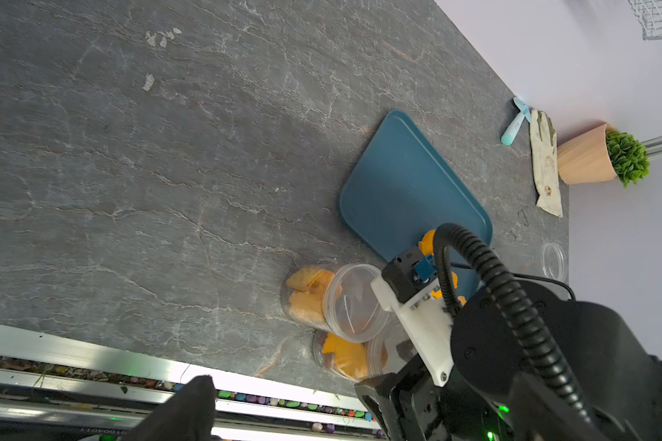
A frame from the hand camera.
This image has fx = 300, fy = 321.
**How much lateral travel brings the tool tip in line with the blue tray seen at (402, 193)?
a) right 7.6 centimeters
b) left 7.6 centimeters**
a)

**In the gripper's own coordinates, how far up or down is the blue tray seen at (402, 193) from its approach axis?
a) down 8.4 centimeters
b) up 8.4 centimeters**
a)

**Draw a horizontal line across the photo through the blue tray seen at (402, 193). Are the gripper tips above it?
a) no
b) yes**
a)

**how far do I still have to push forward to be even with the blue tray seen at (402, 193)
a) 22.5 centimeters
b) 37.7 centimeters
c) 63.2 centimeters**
b)

